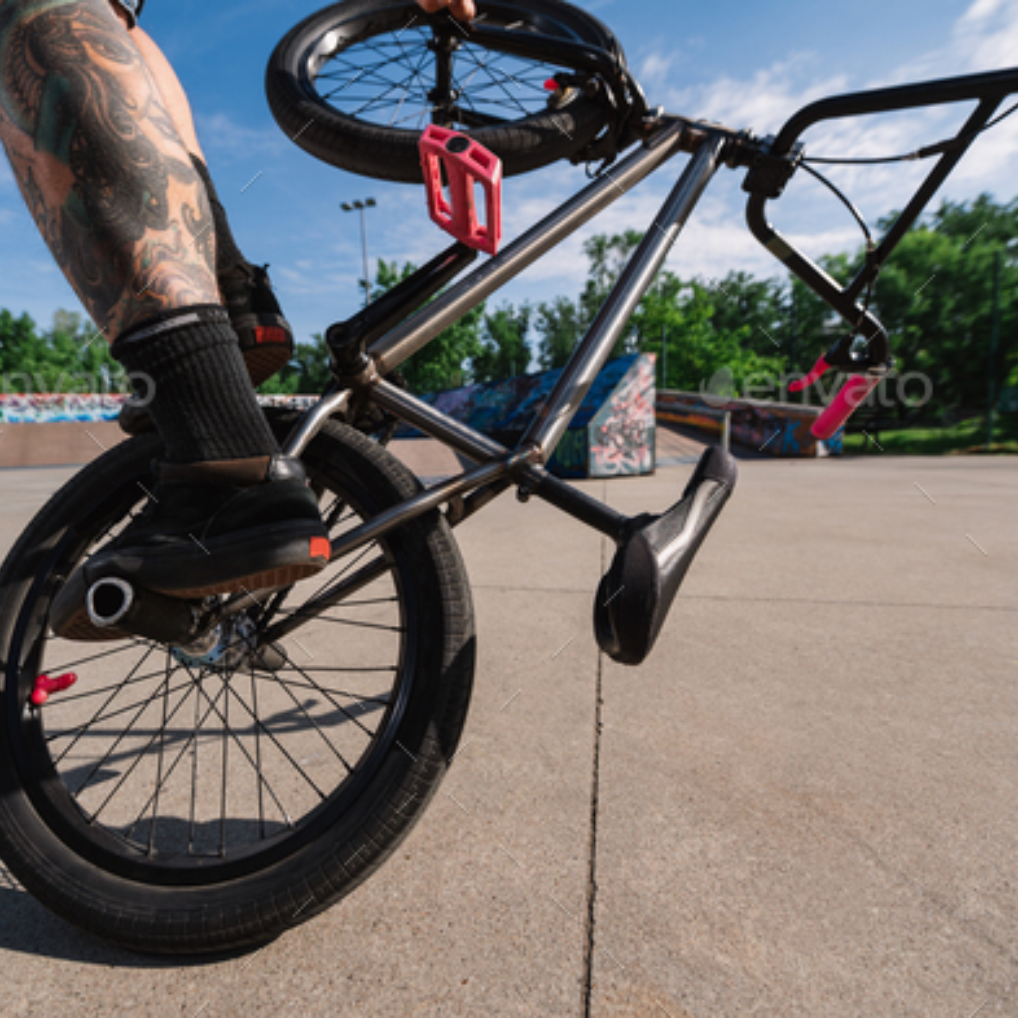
Let's figure out how wide the black sock near (195, 384) is. Tell me briefly.
Answer:
10.0 cm or so.
In the real world, how long is the black shoe near (208, 537)? Tell me briefly.
Answer:
Roughly 26.1 cm.
